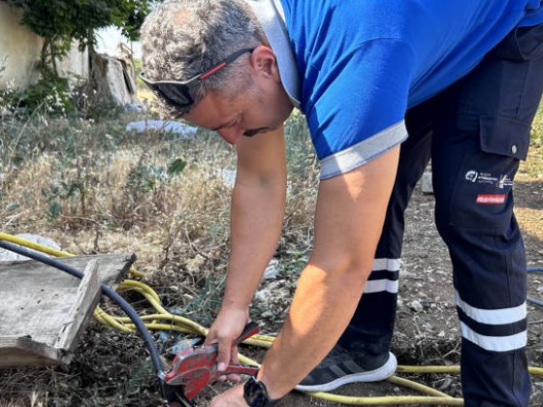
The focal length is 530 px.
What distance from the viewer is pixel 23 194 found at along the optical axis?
11.0 feet

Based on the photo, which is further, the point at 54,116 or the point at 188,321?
the point at 54,116

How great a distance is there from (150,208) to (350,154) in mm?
2483

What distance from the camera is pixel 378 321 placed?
6.40 feet

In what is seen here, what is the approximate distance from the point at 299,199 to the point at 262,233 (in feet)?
6.16

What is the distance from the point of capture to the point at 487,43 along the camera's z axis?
1.28 metres

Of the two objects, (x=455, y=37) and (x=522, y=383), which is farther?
(x=522, y=383)

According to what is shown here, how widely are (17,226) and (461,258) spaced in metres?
2.61

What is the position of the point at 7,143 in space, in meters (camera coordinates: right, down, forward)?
(-2.09, -0.48, 4.41)

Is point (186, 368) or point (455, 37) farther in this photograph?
point (186, 368)

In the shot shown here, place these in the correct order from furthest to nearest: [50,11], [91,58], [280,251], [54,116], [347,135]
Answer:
[91,58]
[50,11]
[54,116]
[280,251]
[347,135]

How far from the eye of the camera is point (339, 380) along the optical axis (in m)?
1.92

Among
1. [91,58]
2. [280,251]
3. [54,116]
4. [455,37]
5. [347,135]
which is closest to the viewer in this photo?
[347,135]

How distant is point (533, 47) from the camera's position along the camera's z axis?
1362 mm

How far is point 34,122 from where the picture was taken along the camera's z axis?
21.8 ft

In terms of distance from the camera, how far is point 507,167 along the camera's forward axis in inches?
54.4

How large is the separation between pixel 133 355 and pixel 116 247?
103 centimetres

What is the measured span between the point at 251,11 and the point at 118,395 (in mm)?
1242

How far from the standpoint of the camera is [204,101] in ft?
3.89

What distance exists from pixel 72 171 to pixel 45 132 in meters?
1.77

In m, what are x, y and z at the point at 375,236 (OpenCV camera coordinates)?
(0.22, 0.07, 1.08)

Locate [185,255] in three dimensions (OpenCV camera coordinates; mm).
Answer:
(-435, 265, 2752)

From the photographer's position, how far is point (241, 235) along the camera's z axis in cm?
160
